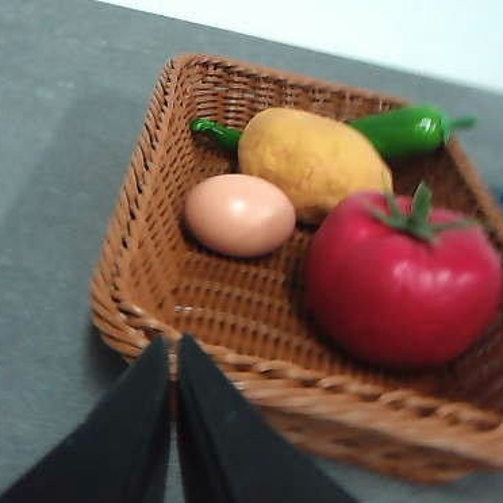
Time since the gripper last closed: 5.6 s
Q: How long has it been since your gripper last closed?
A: 5.6 s
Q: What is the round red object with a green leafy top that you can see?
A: A tomato
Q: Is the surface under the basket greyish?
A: Yes
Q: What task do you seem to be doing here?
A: Picking or placing food items in a basket
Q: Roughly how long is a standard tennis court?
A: About 24 metres
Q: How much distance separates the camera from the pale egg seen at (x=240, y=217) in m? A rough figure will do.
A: About 0.31 m.
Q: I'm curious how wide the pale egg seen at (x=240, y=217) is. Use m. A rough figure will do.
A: About 0.06 m.
